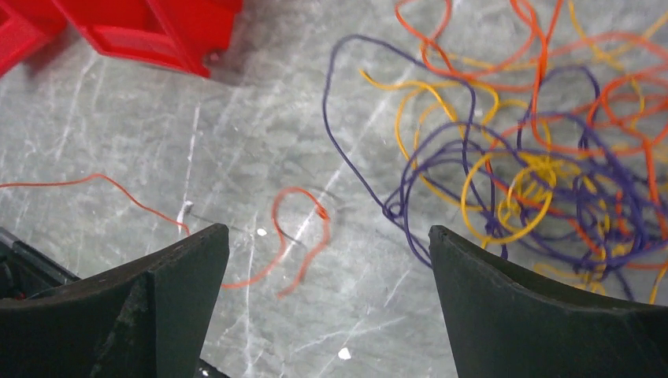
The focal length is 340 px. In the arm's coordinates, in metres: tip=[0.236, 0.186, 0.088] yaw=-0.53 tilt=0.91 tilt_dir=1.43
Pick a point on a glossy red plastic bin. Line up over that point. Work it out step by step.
Glossy red plastic bin: at (33, 23)
Spot straight below the gripper: (385, 210)
Offset right in the image ≈ -0.319 m
Offset up in the image ≈ 0.161 m
Image right, in the arm's axes = (cos(yaw), sin(yaw)) = (cos(-0.53), sin(-0.53)) = (0.863, -0.506)
Image up, in the arm's axes = (-sin(yaw), cos(yaw)) = (0.506, 0.863)
Move = offset right × image right + offset up × image up = -0.319 × (0.863, -0.506) + 0.161 × (0.506, 0.863) = (-0.194, 0.300) m
New position = tip + move = (0.236, 0.186) + (-0.194, 0.300) = (0.042, 0.486) m
Length of the move = √((-0.194)² + 0.300²) = 0.357 m
Lined up to begin with (within 0.02 m)? 0.357 ≥ 0.02, so no
